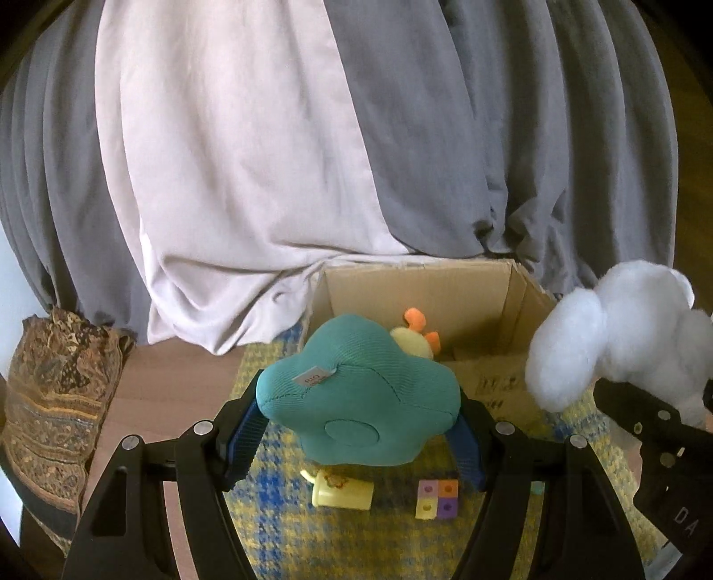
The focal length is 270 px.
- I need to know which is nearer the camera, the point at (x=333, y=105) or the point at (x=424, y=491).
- When the point at (x=333, y=105) and the point at (x=424, y=491) are compared by distance to the camera, the closer is the point at (x=424, y=491).
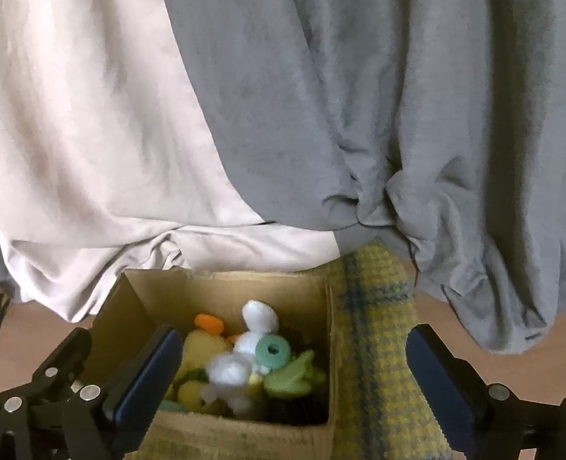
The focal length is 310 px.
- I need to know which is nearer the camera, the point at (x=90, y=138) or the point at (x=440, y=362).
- When the point at (x=90, y=138) and the point at (x=440, y=362) are compared by distance to the camera, the closer is the point at (x=440, y=362).
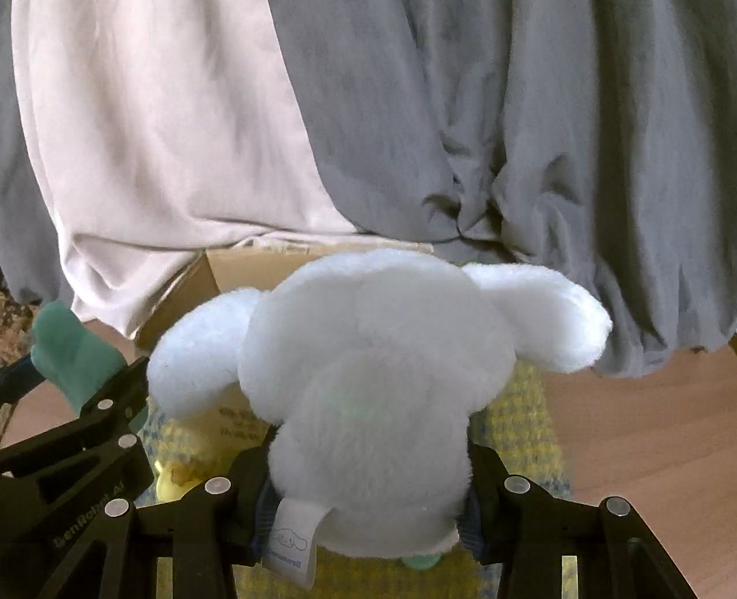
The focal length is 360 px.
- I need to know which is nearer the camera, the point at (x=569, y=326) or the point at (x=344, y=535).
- When the point at (x=569, y=326) and the point at (x=344, y=535) are compared by distance to the camera, the closer is the point at (x=344, y=535).
